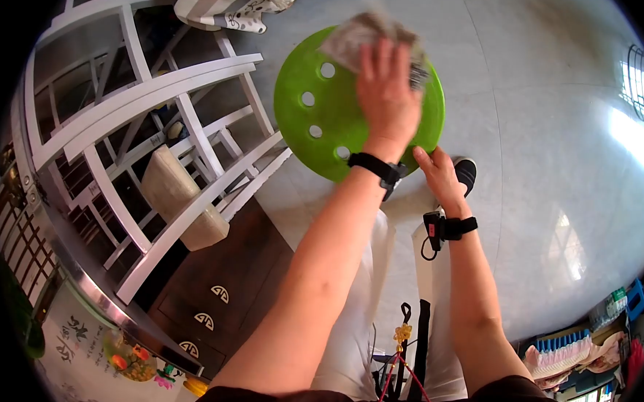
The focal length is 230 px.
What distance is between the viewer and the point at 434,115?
0.32 meters

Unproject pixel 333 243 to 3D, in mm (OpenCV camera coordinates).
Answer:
(13, 52, 269)

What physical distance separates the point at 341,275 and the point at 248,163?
0.45 metres

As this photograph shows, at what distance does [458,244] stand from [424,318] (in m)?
0.20

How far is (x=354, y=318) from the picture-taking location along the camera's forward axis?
0.40 meters

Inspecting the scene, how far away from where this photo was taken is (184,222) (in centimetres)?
38.7

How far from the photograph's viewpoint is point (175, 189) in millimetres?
463

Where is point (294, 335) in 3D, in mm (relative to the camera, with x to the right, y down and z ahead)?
(-30, 134, 195)

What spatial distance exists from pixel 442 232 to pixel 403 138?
177 millimetres

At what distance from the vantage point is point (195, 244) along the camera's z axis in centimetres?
60.0

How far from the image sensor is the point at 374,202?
0.28 m

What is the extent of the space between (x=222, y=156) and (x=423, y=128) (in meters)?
0.86

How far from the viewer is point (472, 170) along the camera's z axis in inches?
23.55

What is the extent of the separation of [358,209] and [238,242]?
0.73 meters

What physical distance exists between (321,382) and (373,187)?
36.3 cm

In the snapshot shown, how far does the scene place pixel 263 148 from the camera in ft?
2.12

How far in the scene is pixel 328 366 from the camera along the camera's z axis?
1.091ft

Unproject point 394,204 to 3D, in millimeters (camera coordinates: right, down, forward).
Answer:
(287, 11, 860)
